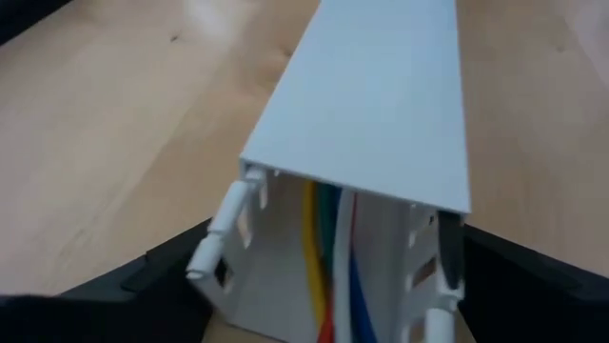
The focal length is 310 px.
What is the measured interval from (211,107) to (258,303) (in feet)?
0.281

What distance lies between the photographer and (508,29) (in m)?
0.188

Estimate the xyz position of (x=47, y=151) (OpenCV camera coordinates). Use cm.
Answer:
(-9.9, -0.9, 11.6)

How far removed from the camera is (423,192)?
0.219 ft

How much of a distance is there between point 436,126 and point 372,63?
2.8 centimetres

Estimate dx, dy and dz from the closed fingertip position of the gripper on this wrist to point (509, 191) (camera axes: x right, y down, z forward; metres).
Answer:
(0.067, -0.012, 0.007)

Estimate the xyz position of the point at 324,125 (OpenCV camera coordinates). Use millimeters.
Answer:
(4, -12, 76)

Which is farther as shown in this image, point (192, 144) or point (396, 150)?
point (192, 144)

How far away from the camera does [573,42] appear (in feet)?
0.598

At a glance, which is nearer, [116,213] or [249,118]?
[116,213]

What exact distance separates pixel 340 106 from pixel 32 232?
10.4 centimetres

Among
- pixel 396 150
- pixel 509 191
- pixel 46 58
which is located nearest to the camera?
pixel 396 150

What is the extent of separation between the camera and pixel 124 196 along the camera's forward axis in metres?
0.107

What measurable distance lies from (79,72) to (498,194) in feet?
0.625

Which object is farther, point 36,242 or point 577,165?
point 577,165

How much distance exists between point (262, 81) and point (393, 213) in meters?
0.087

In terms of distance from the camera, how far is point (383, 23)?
0.104 meters

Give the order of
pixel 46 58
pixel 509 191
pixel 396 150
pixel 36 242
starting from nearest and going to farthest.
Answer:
pixel 396 150
pixel 36 242
pixel 509 191
pixel 46 58

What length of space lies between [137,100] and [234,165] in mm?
59

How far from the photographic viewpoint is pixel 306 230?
0.341 ft

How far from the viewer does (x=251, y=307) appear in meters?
0.090

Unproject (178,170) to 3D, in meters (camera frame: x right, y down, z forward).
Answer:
(-0.048, -0.002, 0.115)

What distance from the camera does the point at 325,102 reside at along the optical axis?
0.080 m

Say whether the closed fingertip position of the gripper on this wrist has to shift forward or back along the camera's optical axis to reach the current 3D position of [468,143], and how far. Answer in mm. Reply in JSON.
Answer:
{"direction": "forward", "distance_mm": 21}

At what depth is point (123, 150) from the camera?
0.119m

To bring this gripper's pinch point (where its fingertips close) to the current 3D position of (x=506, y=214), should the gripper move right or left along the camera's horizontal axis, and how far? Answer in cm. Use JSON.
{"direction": "right", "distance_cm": 6.2}

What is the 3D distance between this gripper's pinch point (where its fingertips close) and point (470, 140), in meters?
0.072
